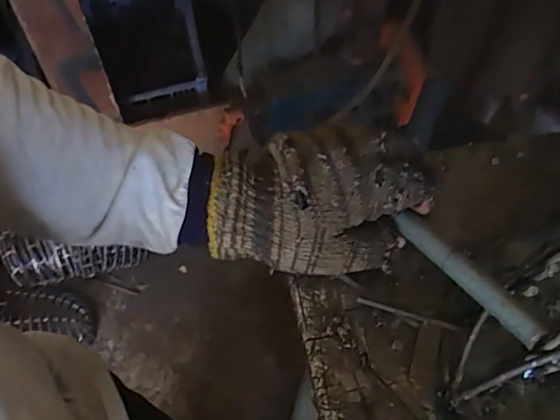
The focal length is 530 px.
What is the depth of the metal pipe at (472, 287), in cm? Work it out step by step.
Edges: (399, 214), (539, 340)
Real size: about 12.5 cm
Apparent size = sqrt((539 - 399)^2 + (340 - 214)^2) = 188 px
Depth = focal length * real size / apparent size = 530 * 12.5 / 188 = 35.2 cm
